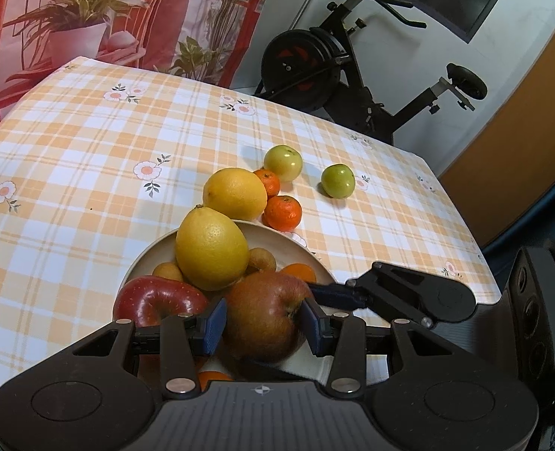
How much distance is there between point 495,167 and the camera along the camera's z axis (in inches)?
28.42

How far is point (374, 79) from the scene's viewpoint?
4.428 ft

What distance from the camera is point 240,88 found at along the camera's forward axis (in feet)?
5.109

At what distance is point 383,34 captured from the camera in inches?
47.04

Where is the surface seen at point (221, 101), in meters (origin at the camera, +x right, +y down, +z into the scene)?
(-0.090, -0.207, 0.431)

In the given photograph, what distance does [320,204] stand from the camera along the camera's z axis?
0.363m

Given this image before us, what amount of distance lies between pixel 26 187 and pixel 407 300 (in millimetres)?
355

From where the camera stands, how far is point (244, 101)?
465 mm

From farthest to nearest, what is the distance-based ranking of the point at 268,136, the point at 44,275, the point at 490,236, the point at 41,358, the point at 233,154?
the point at 490,236 > the point at 268,136 > the point at 233,154 > the point at 44,275 > the point at 41,358

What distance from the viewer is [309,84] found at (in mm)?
1314

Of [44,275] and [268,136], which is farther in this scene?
[268,136]

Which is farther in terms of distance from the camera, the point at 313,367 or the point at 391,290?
the point at 313,367

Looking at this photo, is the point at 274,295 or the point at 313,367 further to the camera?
the point at 313,367

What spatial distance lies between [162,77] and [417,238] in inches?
20.33

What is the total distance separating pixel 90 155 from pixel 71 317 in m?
0.185

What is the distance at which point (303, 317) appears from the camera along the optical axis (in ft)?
0.447

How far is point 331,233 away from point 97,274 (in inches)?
10.18

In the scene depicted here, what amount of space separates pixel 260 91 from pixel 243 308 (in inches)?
66.63

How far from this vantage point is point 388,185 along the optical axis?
0.487 m

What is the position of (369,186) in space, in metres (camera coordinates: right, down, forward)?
(0.153, -0.066, 0.449)

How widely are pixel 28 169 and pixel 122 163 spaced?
0.372 feet

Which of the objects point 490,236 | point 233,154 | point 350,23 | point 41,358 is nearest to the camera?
point 41,358

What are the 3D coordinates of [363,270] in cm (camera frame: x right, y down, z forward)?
(10.2, 5.2, 32.0)
